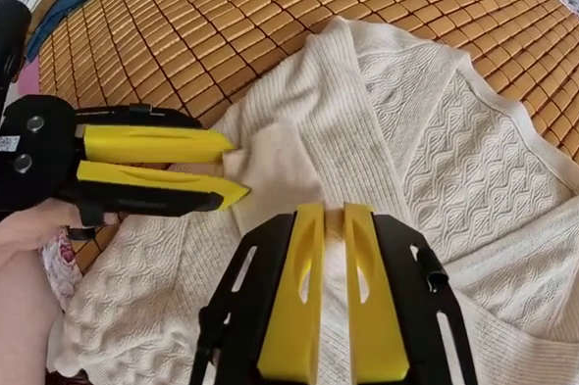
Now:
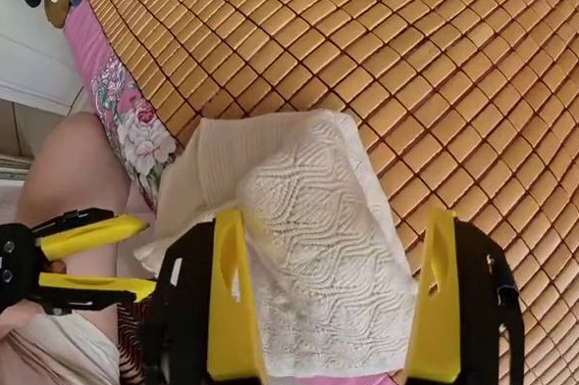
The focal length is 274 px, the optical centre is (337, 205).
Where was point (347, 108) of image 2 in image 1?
hidden
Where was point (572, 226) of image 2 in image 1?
out of view
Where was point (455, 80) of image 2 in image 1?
hidden
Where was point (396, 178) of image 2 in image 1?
out of view
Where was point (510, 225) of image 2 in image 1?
out of view
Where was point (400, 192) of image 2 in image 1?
out of view
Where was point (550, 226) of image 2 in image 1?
out of view
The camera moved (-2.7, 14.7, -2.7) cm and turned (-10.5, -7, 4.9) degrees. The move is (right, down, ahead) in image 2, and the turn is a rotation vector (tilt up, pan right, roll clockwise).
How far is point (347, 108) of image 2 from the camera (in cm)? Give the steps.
In image 1: hidden, so can't triangulate
Depth ≈ 24.8 cm
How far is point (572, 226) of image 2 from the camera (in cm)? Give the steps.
In image 1: out of view, so can't triangulate
Depth ≈ 23.0 cm
